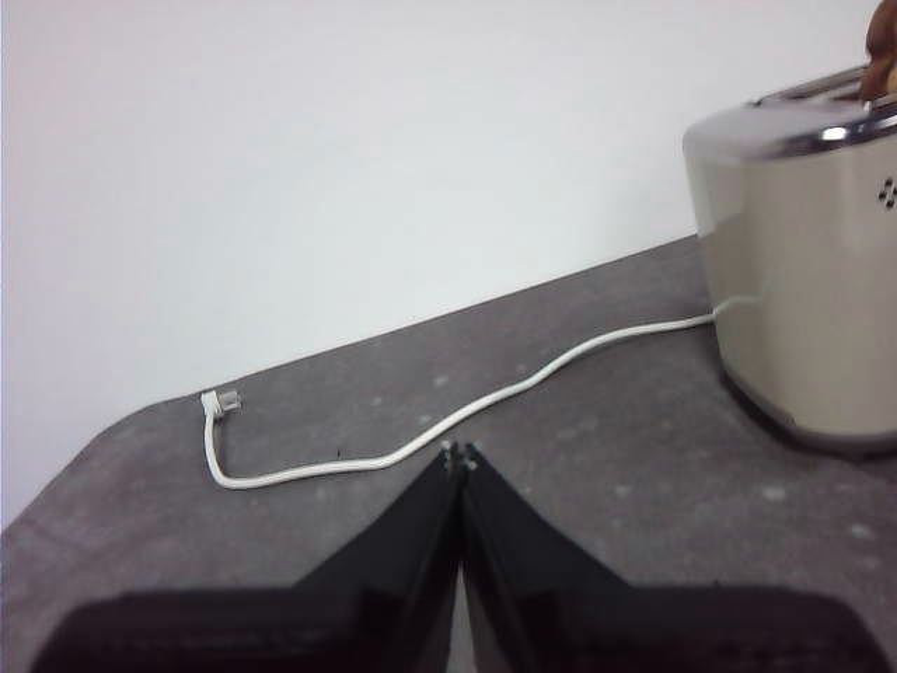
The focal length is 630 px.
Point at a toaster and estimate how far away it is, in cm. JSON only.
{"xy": [806, 268], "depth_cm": 30.0}
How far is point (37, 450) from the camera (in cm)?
77.3
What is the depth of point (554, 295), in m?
0.709
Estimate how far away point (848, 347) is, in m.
0.306
